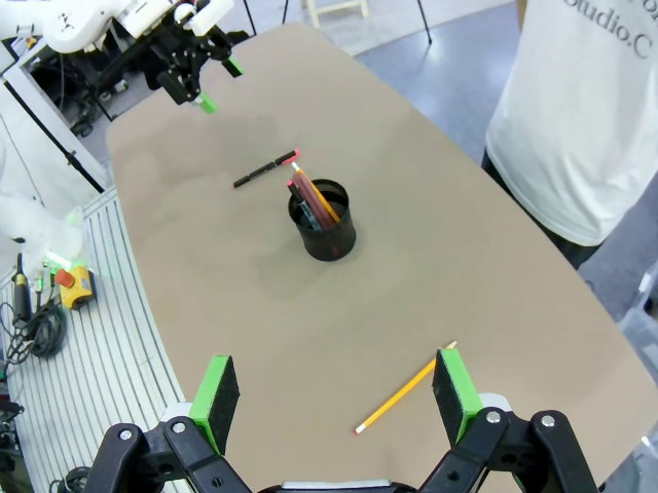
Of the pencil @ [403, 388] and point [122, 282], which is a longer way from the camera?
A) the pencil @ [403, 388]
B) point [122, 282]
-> B
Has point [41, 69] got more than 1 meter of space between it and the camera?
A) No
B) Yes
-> B
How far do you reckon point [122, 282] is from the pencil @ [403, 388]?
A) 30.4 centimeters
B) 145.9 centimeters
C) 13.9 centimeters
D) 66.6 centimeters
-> D
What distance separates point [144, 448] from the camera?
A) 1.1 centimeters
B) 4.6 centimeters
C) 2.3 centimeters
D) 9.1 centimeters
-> D
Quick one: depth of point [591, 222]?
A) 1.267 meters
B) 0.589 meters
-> B
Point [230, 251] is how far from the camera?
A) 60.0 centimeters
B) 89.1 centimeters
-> A
